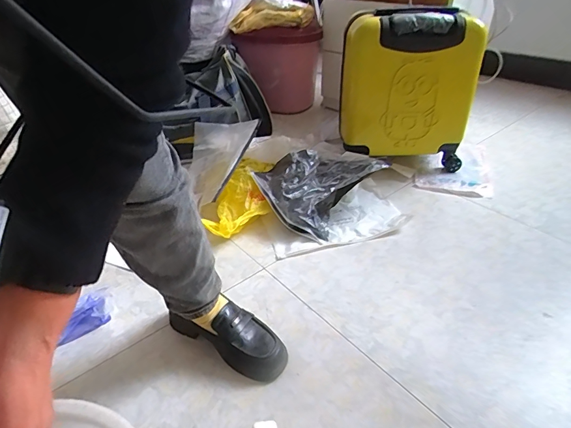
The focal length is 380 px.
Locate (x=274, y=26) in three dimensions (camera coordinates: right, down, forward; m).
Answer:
(-0.040, -0.658, 1.334)

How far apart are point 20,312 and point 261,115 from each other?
1.091 metres

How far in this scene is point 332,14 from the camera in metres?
1.341

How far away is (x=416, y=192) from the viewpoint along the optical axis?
44.46 inches

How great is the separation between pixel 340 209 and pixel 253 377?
51.0 centimetres

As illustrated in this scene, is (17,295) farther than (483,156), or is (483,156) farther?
(483,156)

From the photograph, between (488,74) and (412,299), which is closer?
(412,299)

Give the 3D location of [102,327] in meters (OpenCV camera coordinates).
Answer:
(-0.343, 0.213, 0.714)

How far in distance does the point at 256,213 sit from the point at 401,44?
1.889 ft

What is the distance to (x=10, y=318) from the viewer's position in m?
0.268

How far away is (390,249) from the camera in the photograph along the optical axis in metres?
0.886

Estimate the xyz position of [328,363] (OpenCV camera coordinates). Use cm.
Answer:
(7.5, 25.8, 65.8)

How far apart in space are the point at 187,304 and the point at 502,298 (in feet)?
2.112

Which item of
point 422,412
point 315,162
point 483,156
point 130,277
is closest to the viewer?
point 422,412

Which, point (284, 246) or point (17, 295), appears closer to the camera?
point (17, 295)

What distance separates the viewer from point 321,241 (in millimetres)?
902

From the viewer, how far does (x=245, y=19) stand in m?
1.423

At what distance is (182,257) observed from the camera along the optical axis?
1.660ft

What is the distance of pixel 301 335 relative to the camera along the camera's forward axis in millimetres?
702

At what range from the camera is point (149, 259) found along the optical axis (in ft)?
1.630

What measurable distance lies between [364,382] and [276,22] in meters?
1.193

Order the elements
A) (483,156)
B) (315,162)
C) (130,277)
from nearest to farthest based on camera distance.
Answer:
1. (130,277)
2. (315,162)
3. (483,156)

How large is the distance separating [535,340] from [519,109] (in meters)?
1.403
